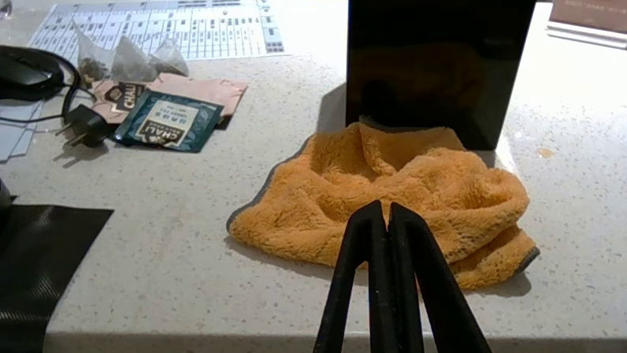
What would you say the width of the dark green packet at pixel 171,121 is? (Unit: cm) 7.4 centimetres
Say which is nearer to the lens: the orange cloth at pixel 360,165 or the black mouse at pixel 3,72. the orange cloth
